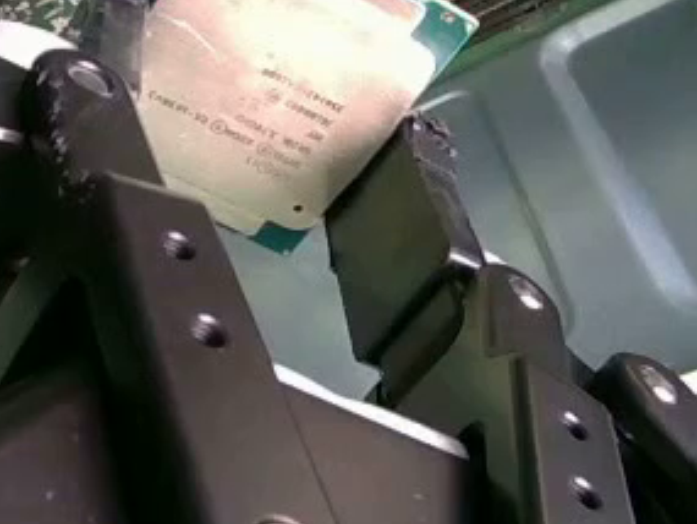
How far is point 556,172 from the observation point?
285 millimetres

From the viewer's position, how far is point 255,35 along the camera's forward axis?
137 mm

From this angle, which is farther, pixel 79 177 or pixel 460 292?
pixel 460 292

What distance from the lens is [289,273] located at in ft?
1.004

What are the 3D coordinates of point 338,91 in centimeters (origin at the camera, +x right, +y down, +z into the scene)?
(-0.2, -2.6, 14.5)

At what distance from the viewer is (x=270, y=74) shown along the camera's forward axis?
0.142 m

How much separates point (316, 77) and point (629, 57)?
0.192m

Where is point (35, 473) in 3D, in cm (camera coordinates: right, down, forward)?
(-2.2, 1.5, 6.8)

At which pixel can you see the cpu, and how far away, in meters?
(282, 82), 0.143 meters

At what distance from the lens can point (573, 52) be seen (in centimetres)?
32.1

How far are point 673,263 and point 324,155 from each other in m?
0.126

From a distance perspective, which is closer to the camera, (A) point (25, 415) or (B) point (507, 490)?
(A) point (25, 415)

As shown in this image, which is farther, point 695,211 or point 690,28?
point 690,28

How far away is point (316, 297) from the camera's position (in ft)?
0.964

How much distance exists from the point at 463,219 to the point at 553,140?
16.3 centimetres

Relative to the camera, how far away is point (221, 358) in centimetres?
7.8

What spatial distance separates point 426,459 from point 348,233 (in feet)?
0.206

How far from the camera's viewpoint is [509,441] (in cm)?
9.8
